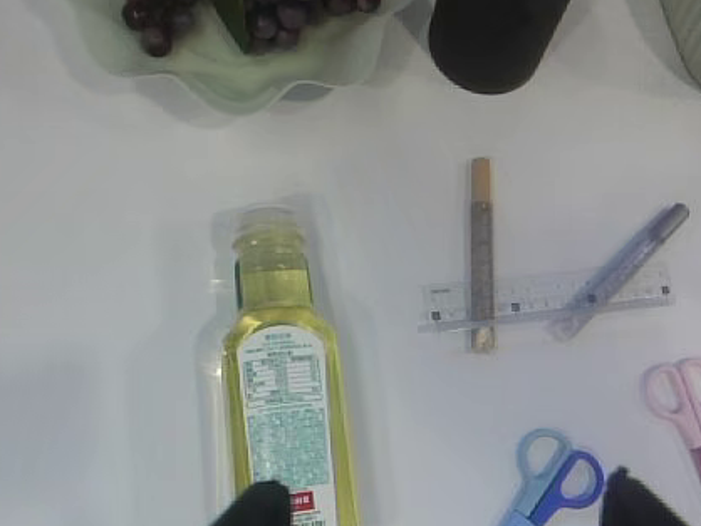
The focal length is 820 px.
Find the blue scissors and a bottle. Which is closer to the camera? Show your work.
Blue scissors: pixel (532, 508), depth ≈ 47.4 cm
Bottle: pixel (285, 396), depth ≈ 41.2 cm
Compare the depths: 41.2 < 47.4
Answer: bottle
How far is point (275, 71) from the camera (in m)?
0.529
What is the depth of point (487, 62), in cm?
52.8
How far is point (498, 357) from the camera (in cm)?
50.3
